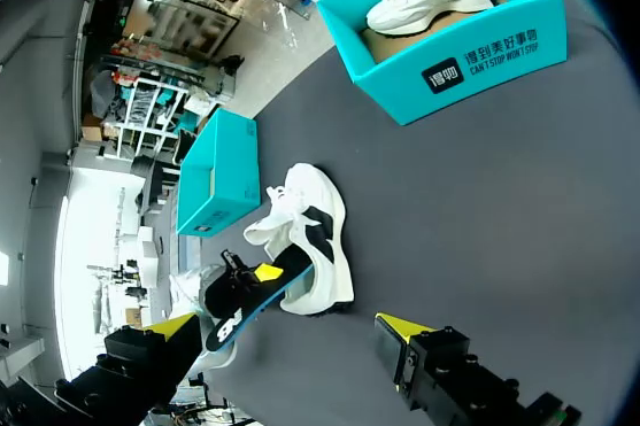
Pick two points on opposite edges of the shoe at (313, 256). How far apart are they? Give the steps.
Actual size ≈ 24.3 cm
Opposite edges: (277, 187), (339, 305)
Apparent size = sqrt((339 - 277)^2 + (305 - 187)^2) = 133 px
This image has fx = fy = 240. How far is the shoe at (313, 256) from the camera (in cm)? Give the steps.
Distance = focal length * actual size / apparent size = 240 * 24.3 / 133 = 43.8 cm
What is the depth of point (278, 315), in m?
0.55
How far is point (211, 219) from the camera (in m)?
0.72
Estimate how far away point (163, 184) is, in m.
3.60
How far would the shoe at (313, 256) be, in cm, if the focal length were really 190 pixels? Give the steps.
Distance = focal length * actual size / apparent size = 190 * 24.3 / 133 = 34.7 cm
